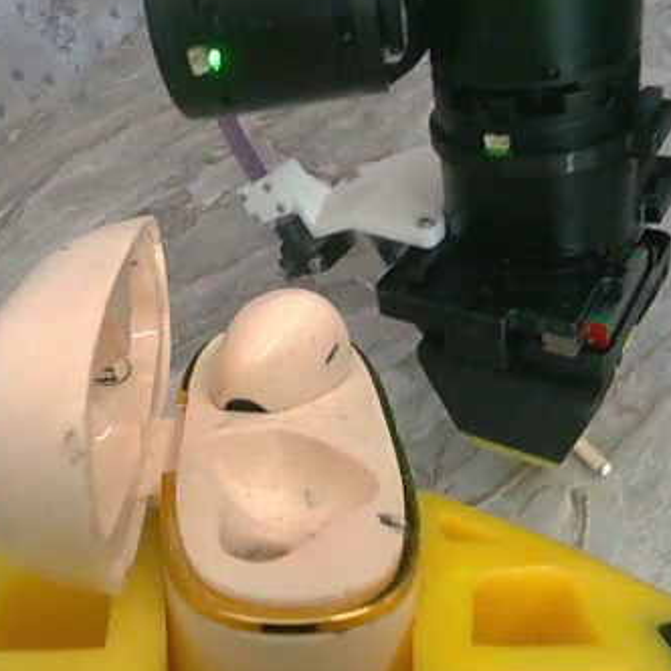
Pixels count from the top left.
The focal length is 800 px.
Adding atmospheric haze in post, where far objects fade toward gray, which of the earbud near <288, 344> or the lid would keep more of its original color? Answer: the lid
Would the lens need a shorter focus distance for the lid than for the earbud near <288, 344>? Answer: yes
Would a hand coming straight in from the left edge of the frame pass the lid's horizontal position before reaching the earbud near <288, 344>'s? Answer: yes
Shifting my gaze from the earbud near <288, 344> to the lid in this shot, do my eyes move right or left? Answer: left
